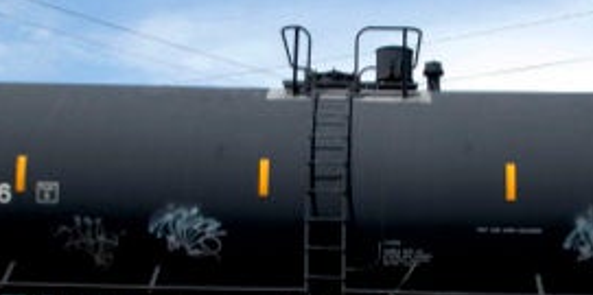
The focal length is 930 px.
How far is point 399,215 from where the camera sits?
10.1 metres

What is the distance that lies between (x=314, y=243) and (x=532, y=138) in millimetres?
2700

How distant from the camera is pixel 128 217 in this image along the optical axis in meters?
10.4

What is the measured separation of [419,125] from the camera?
10.5 meters

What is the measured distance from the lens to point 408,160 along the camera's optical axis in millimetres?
10232

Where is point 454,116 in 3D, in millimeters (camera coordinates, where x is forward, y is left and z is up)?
(10496, -1800, 349)

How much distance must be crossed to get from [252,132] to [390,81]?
6.22 feet

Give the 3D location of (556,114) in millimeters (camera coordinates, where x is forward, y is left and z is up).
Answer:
(10463, -2981, 376)

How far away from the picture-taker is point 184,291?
35.3 feet

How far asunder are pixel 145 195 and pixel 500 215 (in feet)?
12.9

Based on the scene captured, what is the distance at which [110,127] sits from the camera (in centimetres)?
1074

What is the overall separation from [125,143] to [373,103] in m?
2.86

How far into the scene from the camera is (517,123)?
10.4 meters

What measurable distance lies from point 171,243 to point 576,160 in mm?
4573

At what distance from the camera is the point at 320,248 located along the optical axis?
10.1 m

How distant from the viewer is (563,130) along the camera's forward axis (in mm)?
10279

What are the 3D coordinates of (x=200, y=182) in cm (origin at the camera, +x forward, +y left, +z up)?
(1037, 106, -39)

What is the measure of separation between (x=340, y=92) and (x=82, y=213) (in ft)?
10.7
